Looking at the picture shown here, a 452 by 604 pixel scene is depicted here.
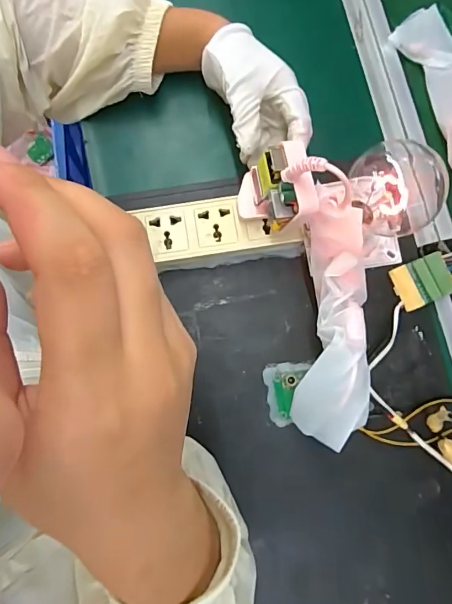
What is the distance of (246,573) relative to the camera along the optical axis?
258 mm

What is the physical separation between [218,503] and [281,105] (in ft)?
1.034

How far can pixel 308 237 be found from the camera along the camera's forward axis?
0.406 m

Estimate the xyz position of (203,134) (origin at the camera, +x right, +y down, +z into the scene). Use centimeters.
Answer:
(-2.3, -17.1, 42.4)

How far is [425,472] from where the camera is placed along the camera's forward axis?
38.4 cm

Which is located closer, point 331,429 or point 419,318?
point 331,429

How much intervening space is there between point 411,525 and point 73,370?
381 millimetres

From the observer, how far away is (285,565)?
1.237 ft

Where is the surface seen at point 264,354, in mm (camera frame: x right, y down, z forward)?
(35, 48, 398)

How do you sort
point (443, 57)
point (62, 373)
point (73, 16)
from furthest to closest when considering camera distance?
point (443, 57)
point (73, 16)
point (62, 373)

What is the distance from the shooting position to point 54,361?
0.347 ft

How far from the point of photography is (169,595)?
0.194m

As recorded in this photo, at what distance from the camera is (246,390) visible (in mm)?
394

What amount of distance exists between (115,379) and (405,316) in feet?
1.153

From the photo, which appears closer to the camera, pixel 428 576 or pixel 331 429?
pixel 331 429

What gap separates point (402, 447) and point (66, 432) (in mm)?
350

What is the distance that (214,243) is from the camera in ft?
1.240

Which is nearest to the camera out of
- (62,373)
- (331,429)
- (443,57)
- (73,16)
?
(62,373)

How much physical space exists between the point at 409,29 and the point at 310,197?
26.5cm

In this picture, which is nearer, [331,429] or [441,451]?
[331,429]

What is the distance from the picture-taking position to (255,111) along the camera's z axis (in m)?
0.359

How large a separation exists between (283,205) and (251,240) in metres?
0.064

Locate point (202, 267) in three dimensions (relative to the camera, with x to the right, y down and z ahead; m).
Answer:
(-0.022, -0.033, 0.401)
